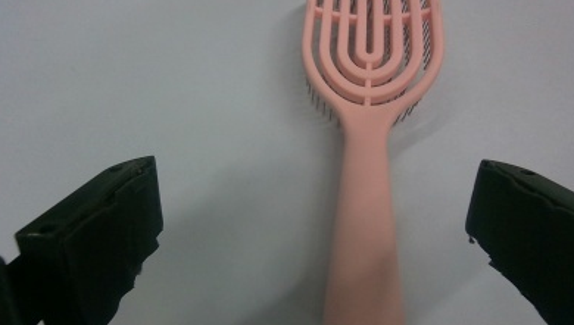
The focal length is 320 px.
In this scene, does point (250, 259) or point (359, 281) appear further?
point (250, 259)

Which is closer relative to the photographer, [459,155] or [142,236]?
[142,236]

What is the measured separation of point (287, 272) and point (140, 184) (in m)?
0.10

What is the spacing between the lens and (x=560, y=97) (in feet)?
0.60

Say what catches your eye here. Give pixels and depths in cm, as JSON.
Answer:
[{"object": "brush handle", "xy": [367, 225], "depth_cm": 13.0}]

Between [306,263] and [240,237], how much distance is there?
3.6 cm

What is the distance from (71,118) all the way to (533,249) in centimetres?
23.9

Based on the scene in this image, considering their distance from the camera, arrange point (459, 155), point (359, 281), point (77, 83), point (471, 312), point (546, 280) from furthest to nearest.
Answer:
1. point (77, 83)
2. point (459, 155)
3. point (471, 312)
4. point (359, 281)
5. point (546, 280)

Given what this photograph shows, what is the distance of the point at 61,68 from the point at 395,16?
224 millimetres

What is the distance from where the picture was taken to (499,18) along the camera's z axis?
0.693 feet

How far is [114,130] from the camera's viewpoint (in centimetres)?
19.6

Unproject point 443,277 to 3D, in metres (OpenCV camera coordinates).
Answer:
(0.072, 0.053, 0.148)

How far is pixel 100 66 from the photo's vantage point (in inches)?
8.65

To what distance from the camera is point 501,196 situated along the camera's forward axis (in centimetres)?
7.9

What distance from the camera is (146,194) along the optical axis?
8.0 centimetres

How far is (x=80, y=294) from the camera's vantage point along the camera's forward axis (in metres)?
0.06

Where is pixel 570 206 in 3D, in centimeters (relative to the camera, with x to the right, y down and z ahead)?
(5.7, 0.9, 6.4)

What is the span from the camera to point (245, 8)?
23.3 cm
